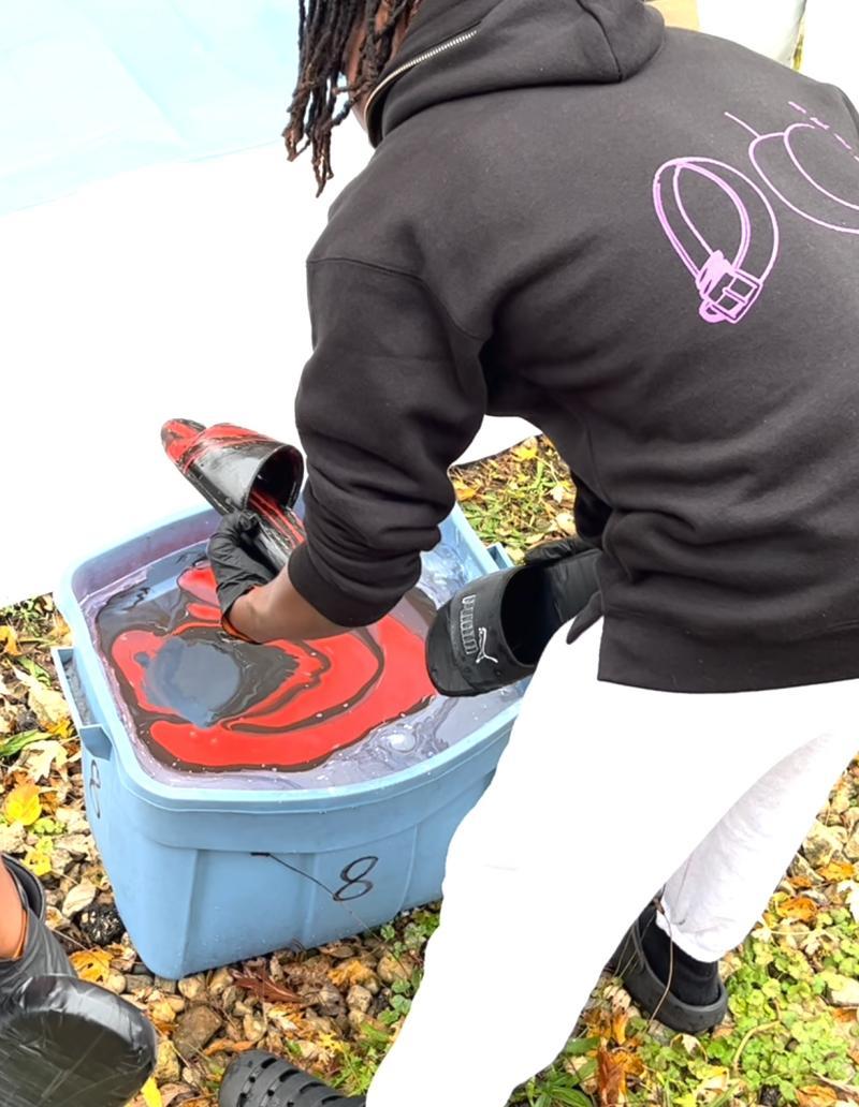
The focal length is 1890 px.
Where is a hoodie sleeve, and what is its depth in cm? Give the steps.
Position in the image: (378, 437)
Edge pixels: (358, 625), (395, 274)
Size in pixels = sqrt((395 - 358)^2 + (625 - 274)^2) = 353 px
Physical size: about 37.7 cm
Depth = focal length * physical size / size in pixels = 1890 * 37.7 / 353 = 201.8 cm
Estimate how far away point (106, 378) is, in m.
3.598
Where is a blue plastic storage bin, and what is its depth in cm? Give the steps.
Position in the image: (262, 835)
Edge pixels: (82, 738), (438, 888)
Size in pixels = sqrt((438 - 82)^2 + (888 - 738)^2) = 386 px
Physical size: about 52.0 cm
Depth = focal length * physical size / size in pixels = 1890 * 52.0 / 386 = 254.6 cm
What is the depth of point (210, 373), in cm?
366.5
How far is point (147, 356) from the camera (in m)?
3.663
